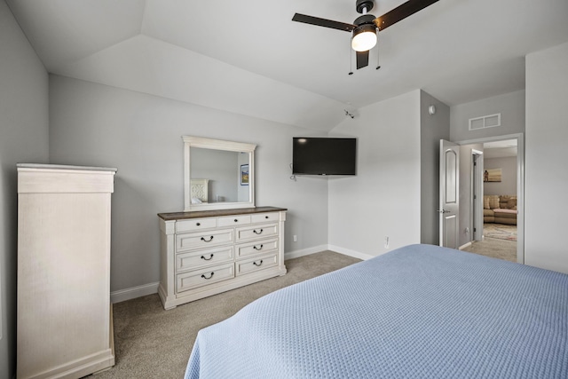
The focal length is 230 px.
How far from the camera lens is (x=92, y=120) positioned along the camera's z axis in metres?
2.36

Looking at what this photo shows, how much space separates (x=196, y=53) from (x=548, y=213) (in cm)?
398

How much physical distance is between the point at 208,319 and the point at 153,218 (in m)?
1.32

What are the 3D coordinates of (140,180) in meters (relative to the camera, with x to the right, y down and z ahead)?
(-1.66, -0.10, 2.62)

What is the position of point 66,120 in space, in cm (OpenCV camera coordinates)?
(-215, -68, 223)

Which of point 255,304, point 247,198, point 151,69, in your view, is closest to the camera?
point 255,304

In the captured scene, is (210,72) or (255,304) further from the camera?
(210,72)

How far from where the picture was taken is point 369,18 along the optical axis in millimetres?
1623

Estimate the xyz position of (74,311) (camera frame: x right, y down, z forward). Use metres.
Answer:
(-1.39, 0.81, 1.50)

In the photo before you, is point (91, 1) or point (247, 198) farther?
point (247, 198)

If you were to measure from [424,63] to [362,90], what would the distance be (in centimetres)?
87

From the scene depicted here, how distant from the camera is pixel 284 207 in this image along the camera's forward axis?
3.91m

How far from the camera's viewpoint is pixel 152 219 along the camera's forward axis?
2691 millimetres

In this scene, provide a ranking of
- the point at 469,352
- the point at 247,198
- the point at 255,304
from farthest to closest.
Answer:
the point at 247,198
the point at 255,304
the point at 469,352

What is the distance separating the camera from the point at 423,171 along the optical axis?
327 centimetres

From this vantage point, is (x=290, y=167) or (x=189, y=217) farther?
(x=290, y=167)

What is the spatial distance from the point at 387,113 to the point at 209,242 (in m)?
3.24

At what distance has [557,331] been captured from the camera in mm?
871

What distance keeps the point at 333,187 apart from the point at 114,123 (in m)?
3.48

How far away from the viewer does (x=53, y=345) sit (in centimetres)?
146

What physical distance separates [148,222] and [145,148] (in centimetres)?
86

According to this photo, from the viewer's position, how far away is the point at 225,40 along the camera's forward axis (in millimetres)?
2182

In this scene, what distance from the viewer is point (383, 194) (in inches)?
144
